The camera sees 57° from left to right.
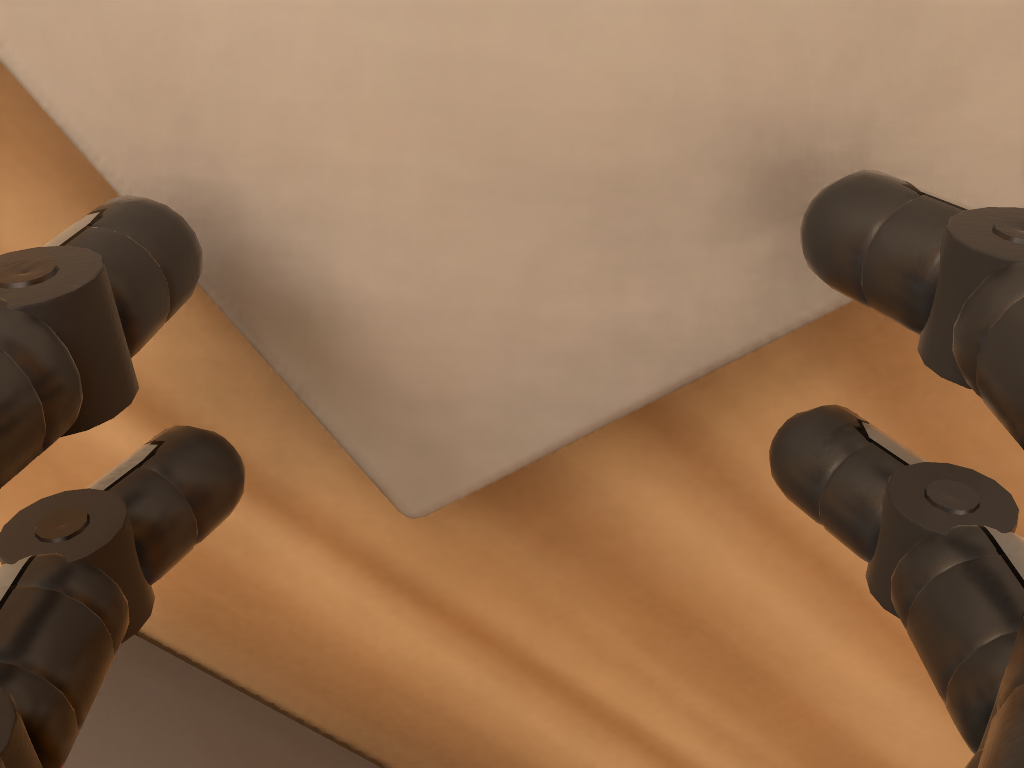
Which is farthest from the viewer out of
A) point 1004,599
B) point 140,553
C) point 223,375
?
point 223,375

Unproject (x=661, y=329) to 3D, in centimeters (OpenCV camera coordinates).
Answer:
(2.4, -0.9, 15.1)

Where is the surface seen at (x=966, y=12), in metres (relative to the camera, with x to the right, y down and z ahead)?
(0.061, -0.050, 0.126)

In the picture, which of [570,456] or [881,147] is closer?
[881,147]

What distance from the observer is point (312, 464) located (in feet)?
0.606

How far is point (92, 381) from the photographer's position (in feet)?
0.336

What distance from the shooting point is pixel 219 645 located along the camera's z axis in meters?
0.211

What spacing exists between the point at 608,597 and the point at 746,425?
5.1 cm

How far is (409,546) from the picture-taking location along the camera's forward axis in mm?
196

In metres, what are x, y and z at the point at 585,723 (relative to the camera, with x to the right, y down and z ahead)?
(0.018, 0.082, 0.227)

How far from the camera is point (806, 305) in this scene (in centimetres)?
14.9

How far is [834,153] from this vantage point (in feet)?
0.446

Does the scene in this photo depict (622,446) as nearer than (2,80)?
No

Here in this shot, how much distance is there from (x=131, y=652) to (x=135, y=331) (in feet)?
0.389

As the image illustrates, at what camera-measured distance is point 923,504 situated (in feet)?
0.398

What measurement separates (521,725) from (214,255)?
0.461 feet

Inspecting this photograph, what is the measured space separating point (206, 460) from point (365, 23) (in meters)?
0.066

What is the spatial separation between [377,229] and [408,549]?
0.080 meters

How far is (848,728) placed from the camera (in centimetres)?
23.0

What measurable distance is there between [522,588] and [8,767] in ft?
0.399

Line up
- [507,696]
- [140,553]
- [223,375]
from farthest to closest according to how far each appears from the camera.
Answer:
[507,696] → [223,375] → [140,553]

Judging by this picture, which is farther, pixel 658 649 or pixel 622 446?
pixel 658 649

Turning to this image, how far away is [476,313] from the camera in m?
0.149
